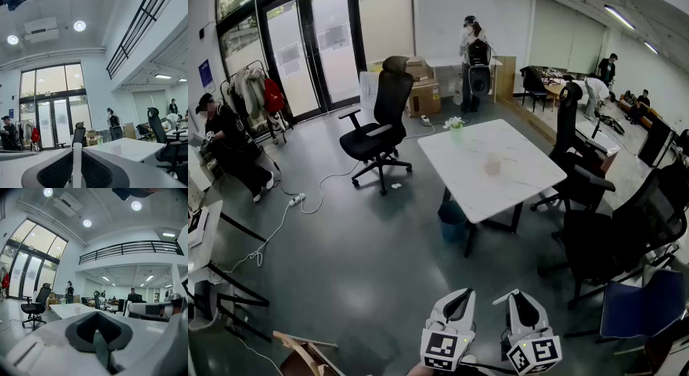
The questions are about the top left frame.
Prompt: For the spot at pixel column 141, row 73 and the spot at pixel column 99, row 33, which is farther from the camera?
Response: spot at pixel column 99, row 33

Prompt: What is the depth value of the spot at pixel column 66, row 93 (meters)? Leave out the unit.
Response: 3.85

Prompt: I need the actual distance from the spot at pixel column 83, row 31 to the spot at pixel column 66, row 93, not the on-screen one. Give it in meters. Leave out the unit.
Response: 3.40

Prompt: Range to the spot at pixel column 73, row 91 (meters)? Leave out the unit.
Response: 3.97

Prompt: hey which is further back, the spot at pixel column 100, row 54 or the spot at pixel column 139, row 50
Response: spot at pixel column 100, row 54

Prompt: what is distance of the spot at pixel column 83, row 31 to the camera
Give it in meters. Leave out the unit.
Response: 3.98

